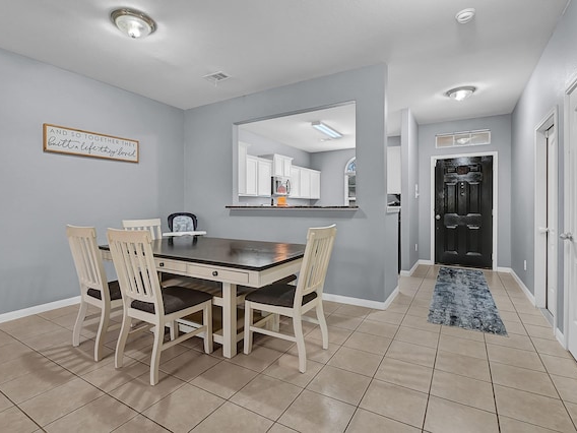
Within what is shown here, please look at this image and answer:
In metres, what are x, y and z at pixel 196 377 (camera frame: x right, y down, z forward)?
(-0.60, 1.05, 2.05)

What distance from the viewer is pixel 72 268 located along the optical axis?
359cm

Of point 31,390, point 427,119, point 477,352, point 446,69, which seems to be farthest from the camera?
point 427,119

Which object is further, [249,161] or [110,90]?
[249,161]

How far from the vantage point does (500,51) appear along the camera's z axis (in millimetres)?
3262

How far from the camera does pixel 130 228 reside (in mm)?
3387

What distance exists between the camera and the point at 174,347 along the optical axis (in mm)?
2490

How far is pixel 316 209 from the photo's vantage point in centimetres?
381

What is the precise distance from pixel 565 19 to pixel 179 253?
3.55 metres

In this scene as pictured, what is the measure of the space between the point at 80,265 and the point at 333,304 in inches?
100.0

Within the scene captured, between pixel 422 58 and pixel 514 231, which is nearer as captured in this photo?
pixel 422 58

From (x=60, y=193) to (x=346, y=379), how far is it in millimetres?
3504

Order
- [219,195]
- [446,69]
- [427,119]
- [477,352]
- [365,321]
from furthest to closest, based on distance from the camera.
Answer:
[427,119] → [219,195] → [446,69] → [365,321] → [477,352]

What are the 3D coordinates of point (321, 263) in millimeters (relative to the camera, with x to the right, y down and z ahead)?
(245, 354, 2371)

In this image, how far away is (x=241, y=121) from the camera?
14.8 ft

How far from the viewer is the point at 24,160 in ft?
10.4

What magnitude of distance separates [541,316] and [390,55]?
10.0 feet

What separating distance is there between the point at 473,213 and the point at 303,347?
4910 mm

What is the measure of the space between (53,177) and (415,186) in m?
5.48

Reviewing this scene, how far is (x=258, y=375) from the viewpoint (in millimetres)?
2087

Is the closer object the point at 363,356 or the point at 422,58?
the point at 363,356

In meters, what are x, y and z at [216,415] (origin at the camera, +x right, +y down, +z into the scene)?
(-0.39, 1.07, 1.69)

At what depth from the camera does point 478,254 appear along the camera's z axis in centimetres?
571
